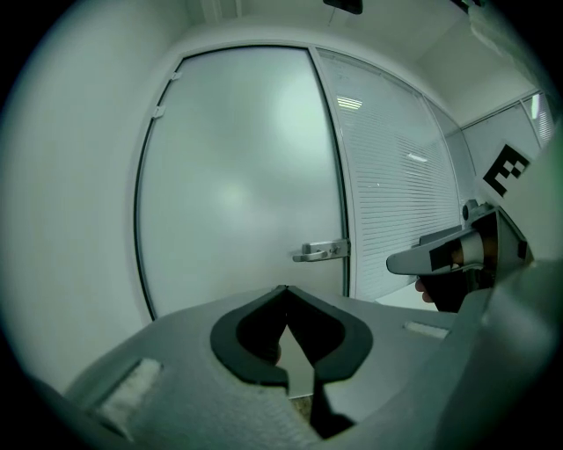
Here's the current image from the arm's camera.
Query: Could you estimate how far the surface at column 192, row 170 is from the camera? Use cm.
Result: 42.9 cm.
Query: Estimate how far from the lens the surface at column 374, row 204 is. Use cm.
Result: 49.5 cm.
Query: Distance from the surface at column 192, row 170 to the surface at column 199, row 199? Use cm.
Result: 12.3 cm.
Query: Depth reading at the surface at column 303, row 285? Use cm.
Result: 46.2 cm.
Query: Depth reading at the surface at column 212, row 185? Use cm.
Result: 43.8 cm.
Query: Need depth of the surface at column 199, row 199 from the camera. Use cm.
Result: 43.1 cm.
